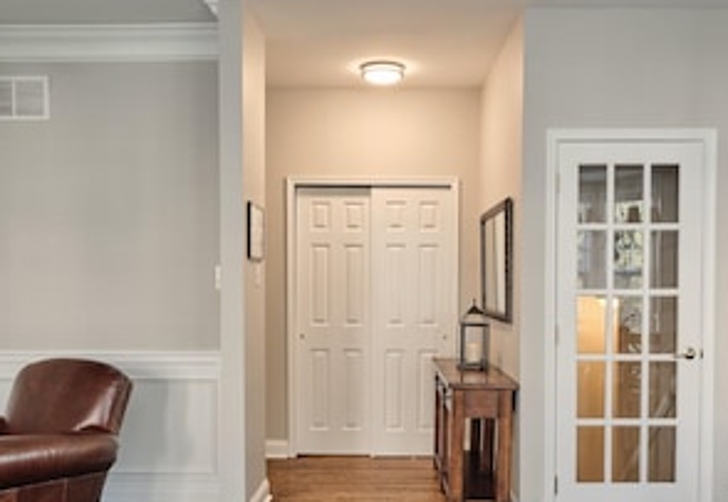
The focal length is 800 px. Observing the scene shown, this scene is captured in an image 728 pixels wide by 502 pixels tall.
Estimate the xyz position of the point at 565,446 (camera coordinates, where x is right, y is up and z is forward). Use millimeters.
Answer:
(1064, -1033, 4108)

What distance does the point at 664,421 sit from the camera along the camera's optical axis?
4.10 meters

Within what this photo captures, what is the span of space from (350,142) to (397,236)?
2.51ft

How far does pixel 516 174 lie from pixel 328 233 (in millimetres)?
2055

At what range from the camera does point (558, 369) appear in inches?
162

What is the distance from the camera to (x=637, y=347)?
4144mm

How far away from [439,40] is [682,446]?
264cm

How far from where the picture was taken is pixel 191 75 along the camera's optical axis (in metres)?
4.73

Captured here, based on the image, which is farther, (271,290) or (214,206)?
(271,290)

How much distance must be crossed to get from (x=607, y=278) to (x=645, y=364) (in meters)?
0.50

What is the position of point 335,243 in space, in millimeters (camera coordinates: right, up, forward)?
(-208, 39, 6064)

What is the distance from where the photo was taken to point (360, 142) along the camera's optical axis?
6.03 metres

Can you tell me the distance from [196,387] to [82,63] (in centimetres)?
195

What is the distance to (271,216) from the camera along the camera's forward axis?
6.04 m

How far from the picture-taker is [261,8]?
4.31m

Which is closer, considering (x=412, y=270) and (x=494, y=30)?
(x=494, y=30)

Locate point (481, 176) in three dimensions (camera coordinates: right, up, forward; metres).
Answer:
(0.84, 0.51, 5.77)

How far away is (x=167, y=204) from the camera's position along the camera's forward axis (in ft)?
15.4

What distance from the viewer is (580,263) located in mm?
4182

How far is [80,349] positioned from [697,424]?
3452mm

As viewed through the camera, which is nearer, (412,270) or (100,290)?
(100,290)
